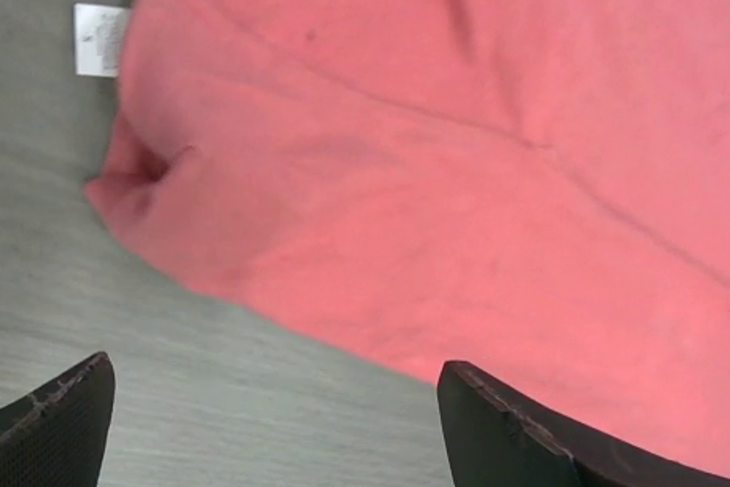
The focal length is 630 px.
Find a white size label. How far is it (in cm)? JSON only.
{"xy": [100, 24], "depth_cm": 24.2}
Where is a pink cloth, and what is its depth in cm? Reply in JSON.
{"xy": [490, 139], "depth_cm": 32.2}
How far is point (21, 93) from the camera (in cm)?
23.6
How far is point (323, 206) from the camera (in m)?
0.291
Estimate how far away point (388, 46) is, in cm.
29.1
